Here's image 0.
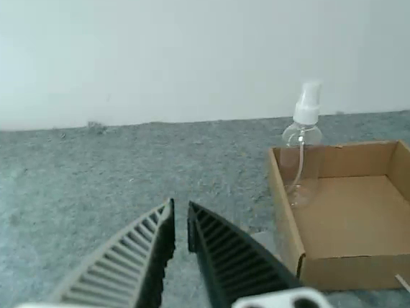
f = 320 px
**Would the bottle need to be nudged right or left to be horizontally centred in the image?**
left

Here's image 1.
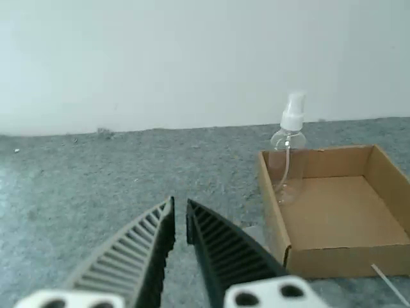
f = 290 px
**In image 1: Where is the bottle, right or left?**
right

